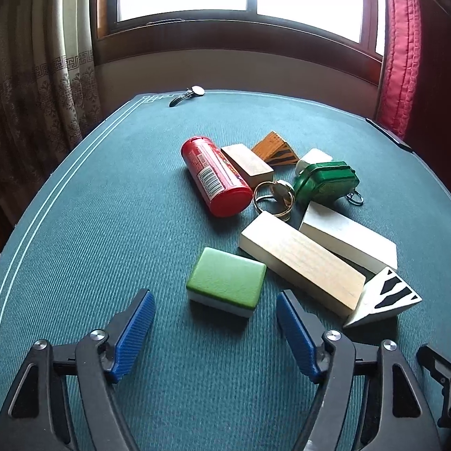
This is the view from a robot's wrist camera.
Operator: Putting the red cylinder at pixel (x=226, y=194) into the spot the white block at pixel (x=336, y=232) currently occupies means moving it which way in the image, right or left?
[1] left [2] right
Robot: 2
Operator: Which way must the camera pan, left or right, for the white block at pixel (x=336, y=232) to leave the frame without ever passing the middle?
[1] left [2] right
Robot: 1
